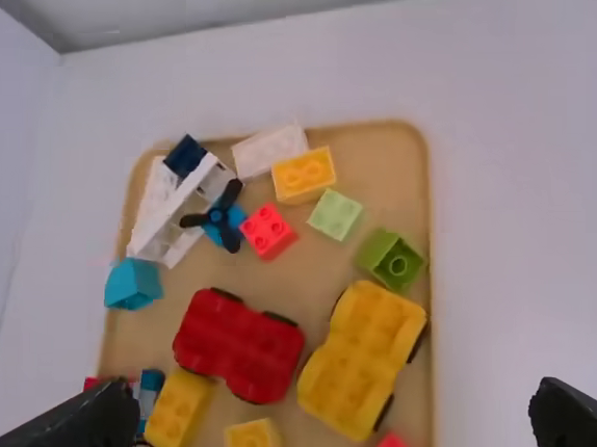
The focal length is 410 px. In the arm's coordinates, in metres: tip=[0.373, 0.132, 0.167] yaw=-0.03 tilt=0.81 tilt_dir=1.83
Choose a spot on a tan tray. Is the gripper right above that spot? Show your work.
Tan tray: pixel (388, 155)
Going straight down, the gripper lands at: (413, 389)
Offset right in the picture ≈ -0.006 m
Offset up in the picture ≈ 0.175 m
Picture right, in the arm's axes = (cos(yaw), sin(yaw)) = (cos(-0.03), sin(-0.03)) = (1.000, -0.030)
Picture up, in the arm's axes = (-sin(yaw), cos(yaw)) = (0.030, 1.000)
Move = offset right · picture right + offset up · picture up = -0.006 · (1.000, -0.030) + 0.175 · (0.030, 1.000) = (-0.001, 0.175) m
Goal = tip + move = (0.373, 0.132) + (-0.001, 0.175) = (0.372, 0.307) m
Distance to move = √((-0.001)² + 0.175²) = 0.175 m
Lined up (within 0.02 m)? 0.175 ≥ 0.02, so no
